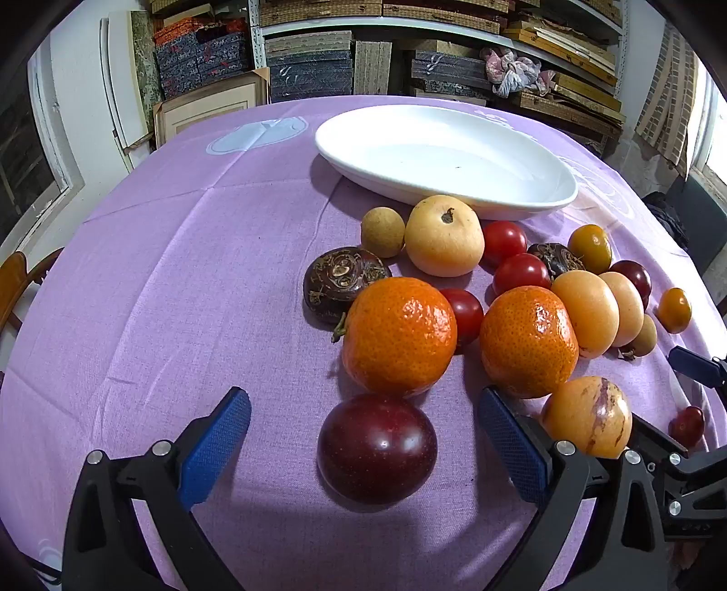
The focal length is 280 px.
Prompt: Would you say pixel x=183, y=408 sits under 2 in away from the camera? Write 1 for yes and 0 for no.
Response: 0

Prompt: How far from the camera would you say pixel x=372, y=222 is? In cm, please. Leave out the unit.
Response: 14.7

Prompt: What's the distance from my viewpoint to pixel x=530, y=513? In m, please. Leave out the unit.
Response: 0.079

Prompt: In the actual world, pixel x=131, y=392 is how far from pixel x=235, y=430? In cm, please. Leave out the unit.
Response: 8.1

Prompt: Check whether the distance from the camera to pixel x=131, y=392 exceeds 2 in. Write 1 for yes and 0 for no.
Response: 1

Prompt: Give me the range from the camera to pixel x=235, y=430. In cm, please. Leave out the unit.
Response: 9.2

